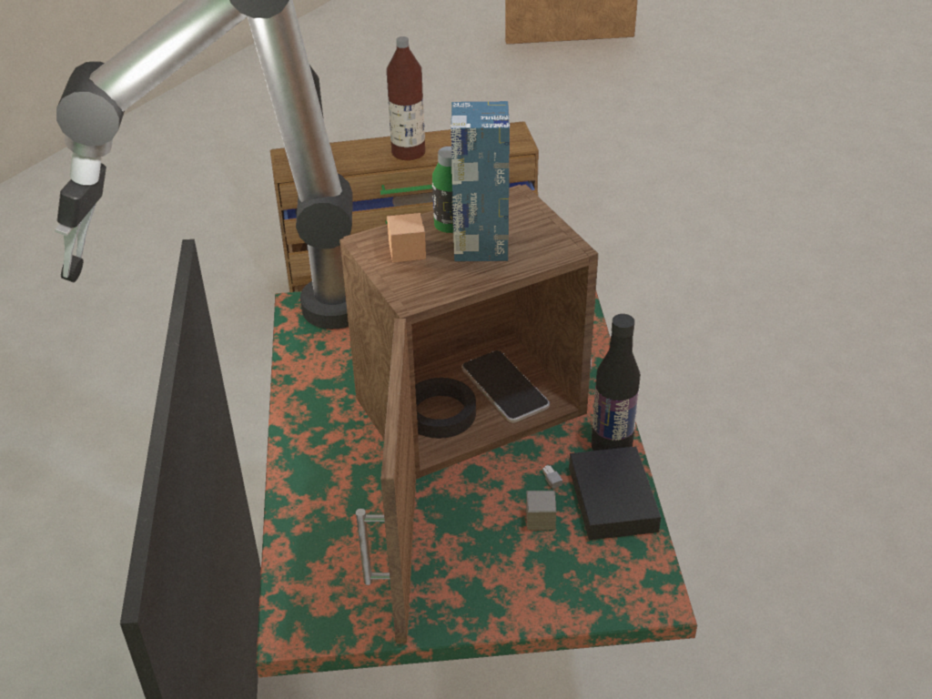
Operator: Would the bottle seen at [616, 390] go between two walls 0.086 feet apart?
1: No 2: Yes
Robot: 1
